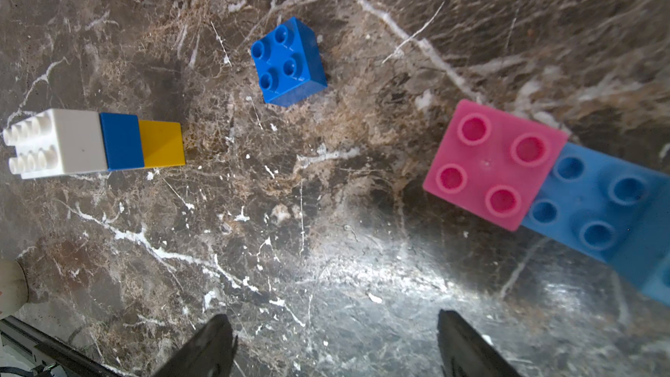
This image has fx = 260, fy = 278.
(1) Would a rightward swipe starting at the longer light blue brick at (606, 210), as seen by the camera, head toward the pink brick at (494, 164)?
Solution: no
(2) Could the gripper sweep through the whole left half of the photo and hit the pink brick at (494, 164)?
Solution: no
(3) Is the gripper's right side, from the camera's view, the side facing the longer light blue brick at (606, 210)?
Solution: yes
